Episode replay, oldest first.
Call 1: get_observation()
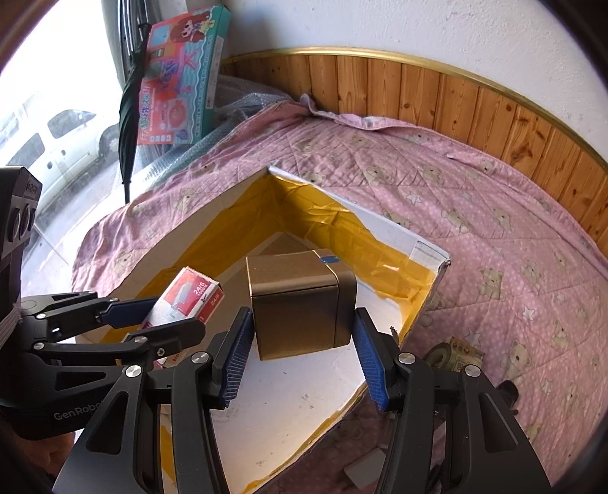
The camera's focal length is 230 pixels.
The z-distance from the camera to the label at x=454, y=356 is 0.188 m.
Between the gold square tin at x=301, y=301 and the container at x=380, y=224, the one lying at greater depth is the container.
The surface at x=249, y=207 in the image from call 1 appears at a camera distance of 0.281 m.
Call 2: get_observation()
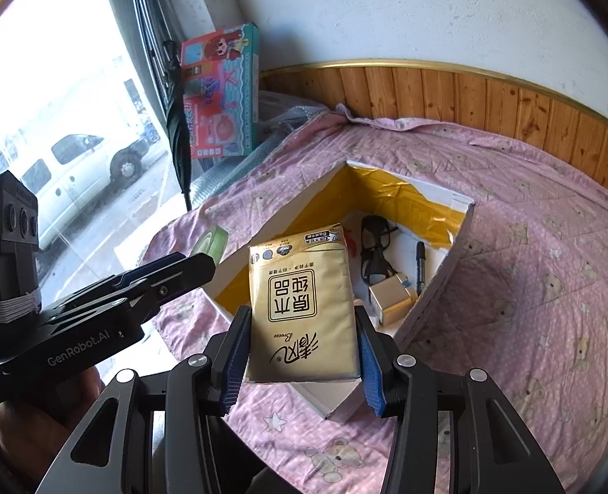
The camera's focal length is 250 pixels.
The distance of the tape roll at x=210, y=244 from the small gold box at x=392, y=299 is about 0.232 m.
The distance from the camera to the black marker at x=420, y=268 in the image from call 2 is 0.348 m.
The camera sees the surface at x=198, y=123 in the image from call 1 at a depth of 0.570 m.
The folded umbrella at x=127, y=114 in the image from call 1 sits 0.446 m from the camera.
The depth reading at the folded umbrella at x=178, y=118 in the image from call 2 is 0.653 m.
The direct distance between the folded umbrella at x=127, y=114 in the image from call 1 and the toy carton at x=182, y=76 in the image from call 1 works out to 0.200 m.
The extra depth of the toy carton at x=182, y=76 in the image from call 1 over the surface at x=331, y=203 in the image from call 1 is 0.262 m.
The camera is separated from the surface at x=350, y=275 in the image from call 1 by 0.111 m.
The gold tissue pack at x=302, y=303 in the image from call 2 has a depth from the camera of 0.106 m.
